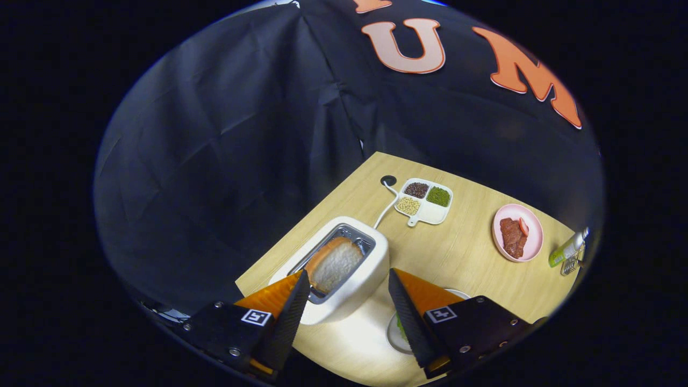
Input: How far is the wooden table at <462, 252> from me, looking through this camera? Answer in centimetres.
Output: The depth is 36.8 cm.
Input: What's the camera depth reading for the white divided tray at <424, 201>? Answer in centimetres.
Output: Maybe 49.7 cm.
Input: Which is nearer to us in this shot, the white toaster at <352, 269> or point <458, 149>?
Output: The white toaster at <352, 269>, I think.
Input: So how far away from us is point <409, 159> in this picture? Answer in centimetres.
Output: I'd estimate 93.3 cm.
